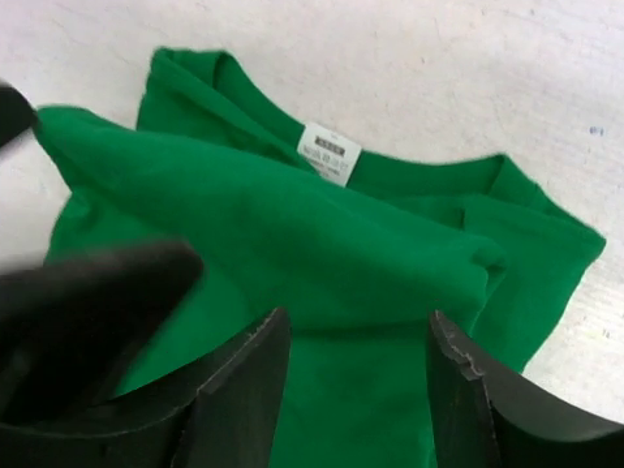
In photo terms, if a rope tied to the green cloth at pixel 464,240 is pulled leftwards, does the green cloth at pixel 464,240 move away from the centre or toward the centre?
toward the centre
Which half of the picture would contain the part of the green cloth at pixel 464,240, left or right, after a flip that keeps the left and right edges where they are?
right
